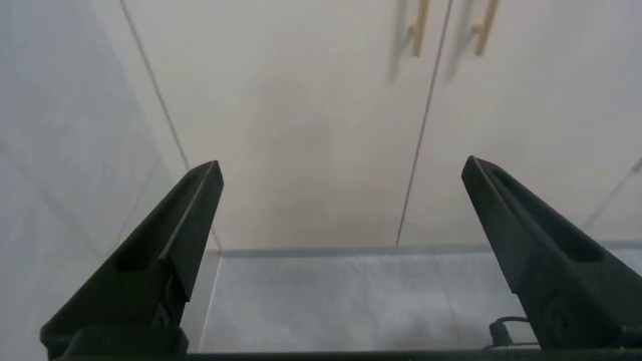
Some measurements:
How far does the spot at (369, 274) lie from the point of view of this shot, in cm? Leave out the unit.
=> 81.1
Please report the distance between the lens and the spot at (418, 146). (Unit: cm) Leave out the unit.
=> 52.7
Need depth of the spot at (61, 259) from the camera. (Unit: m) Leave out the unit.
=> 0.374
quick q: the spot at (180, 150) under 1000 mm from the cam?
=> Yes.
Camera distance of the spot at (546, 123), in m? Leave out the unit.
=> 0.501
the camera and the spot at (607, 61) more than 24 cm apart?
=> Yes.
